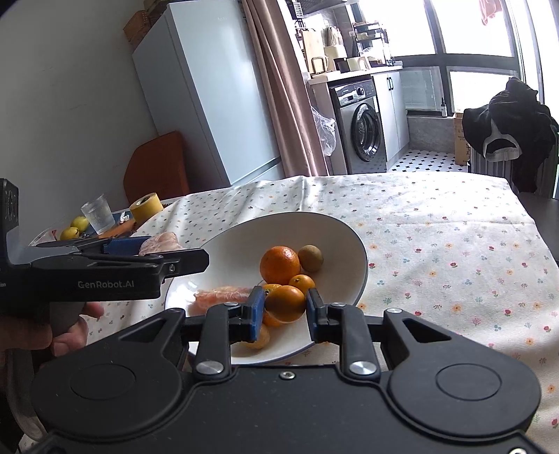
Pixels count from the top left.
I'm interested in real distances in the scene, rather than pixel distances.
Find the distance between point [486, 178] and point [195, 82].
Best guess: 99.6 cm.
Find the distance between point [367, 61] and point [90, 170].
203.4 cm or so.
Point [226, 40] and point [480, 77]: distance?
About 230.6 cm apart.
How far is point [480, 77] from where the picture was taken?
162.1 cm or so.
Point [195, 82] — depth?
85.4 cm or so.
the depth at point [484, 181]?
Around 33.5 cm.
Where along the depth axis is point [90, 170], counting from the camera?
Depth: 104.2 cm.
